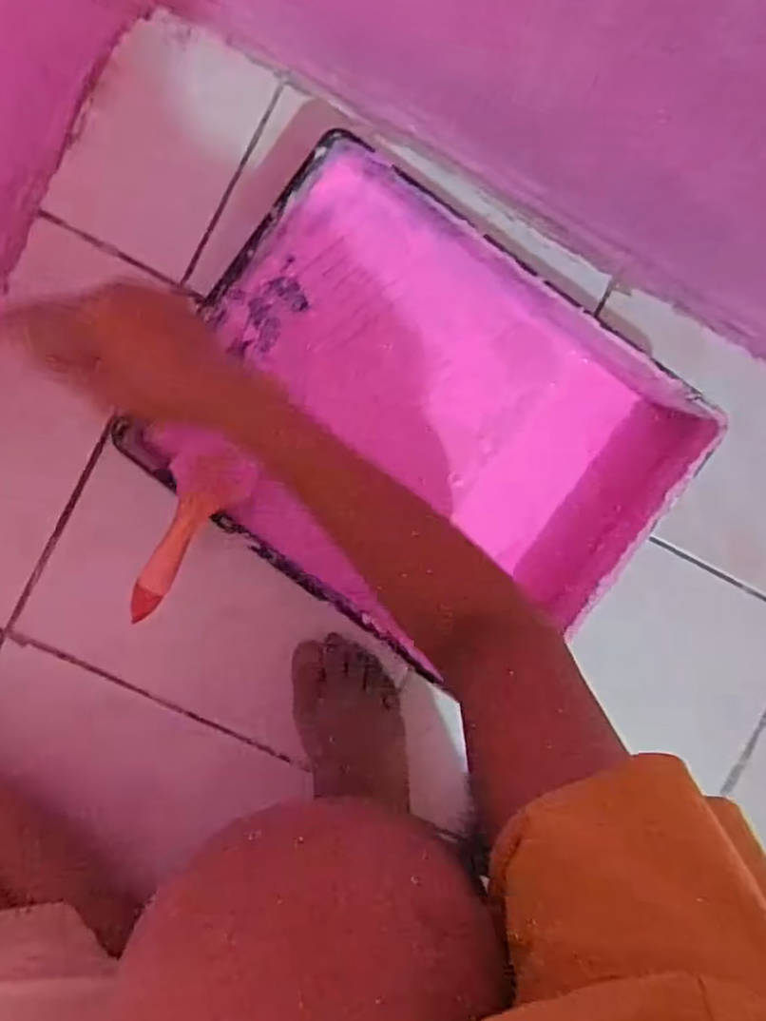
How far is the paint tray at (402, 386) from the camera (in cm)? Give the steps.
Edge pixels: (218, 282), (612, 577)
Actual span ≈ 36.4 cm
Span in the image = √((612 − 218)² + (577 − 282)²) = 492 px
Focal length ≈ 700 px
Distance from the camera = focal length × actual span / span in the image = 700 × 36.4 / 492 = 51.8 cm
